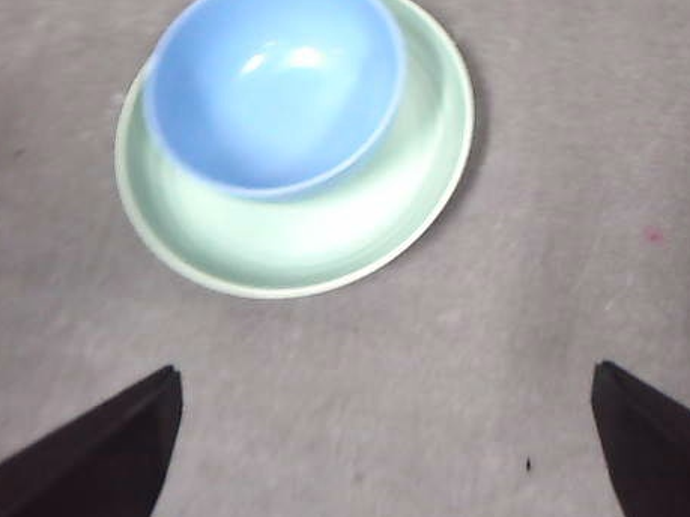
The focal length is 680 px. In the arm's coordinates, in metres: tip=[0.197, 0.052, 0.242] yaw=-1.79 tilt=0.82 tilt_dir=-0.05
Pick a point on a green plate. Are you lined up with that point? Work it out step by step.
Green plate: at (319, 241)
Going straight down, the gripper lands at: (468, 479)
Error right in the image ~ -0.075 m
Error up in the image ~ 0.123 m
Image right, in the arm's axes = (cos(yaw), sin(yaw)) = (cos(-1.79), sin(-1.79)) = (-0.217, -0.976)
Image up, in the arm's axes = (-sin(yaw), cos(yaw)) = (0.976, -0.217)
Move = error right * image right + error up * image up = -0.075 * (-0.217, -0.976) + 0.123 * (0.976, -0.217) = (0.136, 0.047) m
New position = tip + move = (0.197, 0.052) + (0.136, 0.047) = (0.333, 0.099) m
Distance to move = sqrt(0.136**2 + 0.047**2) = 0.144 m
Lined up (within 0.02 m)? 0.144 >= 0.02, so no
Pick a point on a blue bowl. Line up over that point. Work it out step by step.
Blue bowl: at (275, 78)
Going straight down, the gripper lands at: (468, 479)
Error right in the image ~ -0.107 m
Error up in the image ~ 0.230 m
Image right, in the arm's axes = (cos(yaw), sin(yaw)) = (cos(-1.79), sin(-1.79)) = (-0.217, -0.976)
Image up, in the arm's axes = (-sin(yaw), cos(yaw)) = (0.976, -0.217)
Move = error right * image right + error up * image up = -0.107 * (-0.217, -0.976) + 0.230 * (0.976, -0.217) = (0.248, 0.055) m
New position = tip + move = (0.197, 0.052) + (0.248, 0.055) = (0.445, 0.107) m
Distance to move = sqrt(0.248**2 + 0.055**2) = 0.254 m
Already lined up (within 0.02 m)? 0.254 >= 0.02, so no
